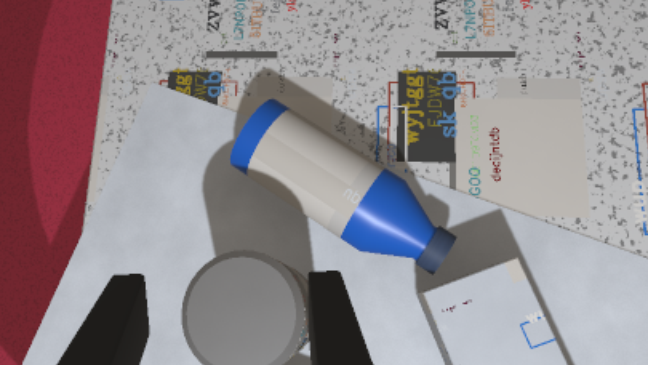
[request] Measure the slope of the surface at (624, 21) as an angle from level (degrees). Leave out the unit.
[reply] 0
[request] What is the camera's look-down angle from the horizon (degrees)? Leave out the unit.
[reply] 79
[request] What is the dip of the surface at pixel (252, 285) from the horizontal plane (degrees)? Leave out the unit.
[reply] 0
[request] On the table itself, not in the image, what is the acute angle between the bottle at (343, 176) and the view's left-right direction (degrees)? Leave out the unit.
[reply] 34
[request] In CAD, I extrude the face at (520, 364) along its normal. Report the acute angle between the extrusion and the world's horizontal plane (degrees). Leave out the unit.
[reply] 90
